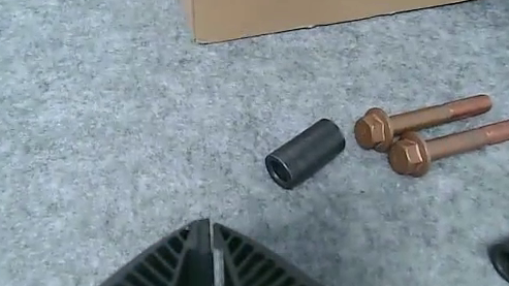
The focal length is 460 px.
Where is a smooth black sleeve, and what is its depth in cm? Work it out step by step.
Position in the image: (305, 155)
Endpoints: (272, 177), (340, 131)
Apparent size = √((340 - 272)² + (177 - 131)²) = 82 px
Real size ≈ 3.7 cm
Depth = focal length · real size / apparent size = 460 · 3.7 / 82 = 20.8 cm
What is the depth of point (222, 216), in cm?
20.1
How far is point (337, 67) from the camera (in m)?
0.25
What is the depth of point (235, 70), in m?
0.25
